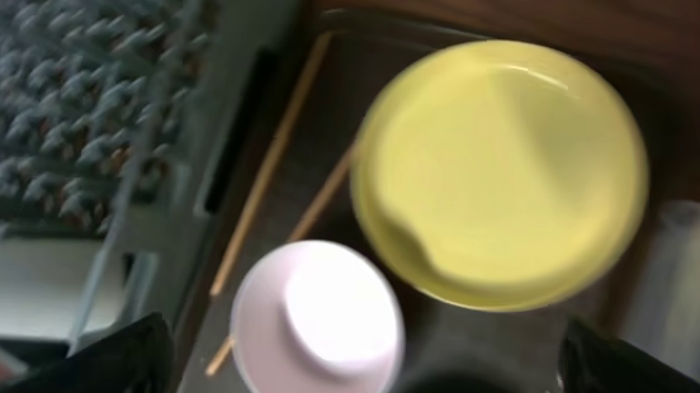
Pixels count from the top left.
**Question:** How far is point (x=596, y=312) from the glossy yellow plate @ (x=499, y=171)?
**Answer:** 11.3 cm

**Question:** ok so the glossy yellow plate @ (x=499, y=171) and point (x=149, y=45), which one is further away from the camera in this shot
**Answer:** point (x=149, y=45)

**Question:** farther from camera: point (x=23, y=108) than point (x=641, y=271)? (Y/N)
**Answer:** Y

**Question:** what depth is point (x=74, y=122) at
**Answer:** 40.9 cm

